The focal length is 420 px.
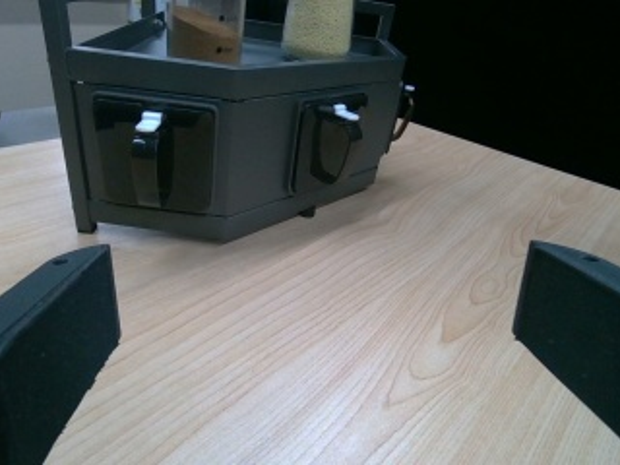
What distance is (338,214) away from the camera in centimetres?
48.4

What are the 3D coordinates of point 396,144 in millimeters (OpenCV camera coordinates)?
(155, -161, 785)

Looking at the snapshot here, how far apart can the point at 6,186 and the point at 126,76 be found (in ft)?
0.741

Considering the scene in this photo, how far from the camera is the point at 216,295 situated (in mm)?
319

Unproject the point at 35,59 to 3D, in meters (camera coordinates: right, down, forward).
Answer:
(-0.978, -0.620, 1.409)

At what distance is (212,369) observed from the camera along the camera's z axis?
25.6 centimetres

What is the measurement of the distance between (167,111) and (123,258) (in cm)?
12.8

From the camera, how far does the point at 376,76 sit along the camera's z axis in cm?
45.0

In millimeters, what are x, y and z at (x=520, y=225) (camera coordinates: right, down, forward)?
(256, -8, 539)

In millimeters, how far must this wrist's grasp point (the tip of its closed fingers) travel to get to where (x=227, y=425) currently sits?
153

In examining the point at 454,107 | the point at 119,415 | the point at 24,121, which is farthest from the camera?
the point at 24,121

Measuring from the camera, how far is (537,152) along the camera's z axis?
37.02 inches

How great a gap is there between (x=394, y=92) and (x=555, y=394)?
0.335 meters

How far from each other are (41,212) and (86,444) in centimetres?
28.0

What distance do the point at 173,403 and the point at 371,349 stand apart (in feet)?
0.449

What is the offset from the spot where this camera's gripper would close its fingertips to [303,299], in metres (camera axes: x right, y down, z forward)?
(-0.005, 0.045, 0.220)

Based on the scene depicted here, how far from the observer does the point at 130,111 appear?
32.4cm

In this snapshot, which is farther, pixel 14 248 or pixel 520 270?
pixel 520 270

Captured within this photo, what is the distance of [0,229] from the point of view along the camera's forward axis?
1.168ft

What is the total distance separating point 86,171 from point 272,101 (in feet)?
0.574

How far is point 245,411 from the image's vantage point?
0.234 m

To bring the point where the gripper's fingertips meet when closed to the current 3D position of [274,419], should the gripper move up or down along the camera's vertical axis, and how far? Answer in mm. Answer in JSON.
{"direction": "down", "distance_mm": 97}

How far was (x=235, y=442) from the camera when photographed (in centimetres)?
21.7

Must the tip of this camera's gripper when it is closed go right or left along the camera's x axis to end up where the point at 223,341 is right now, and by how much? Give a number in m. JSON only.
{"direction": "left", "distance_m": 0.057}

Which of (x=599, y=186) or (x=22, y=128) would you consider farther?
(x=22, y=128)

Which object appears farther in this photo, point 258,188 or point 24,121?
point 24,121

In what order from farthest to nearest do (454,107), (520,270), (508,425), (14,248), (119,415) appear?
(454,107)
(520,270)
(14,248)
(508,425)
(119,415)
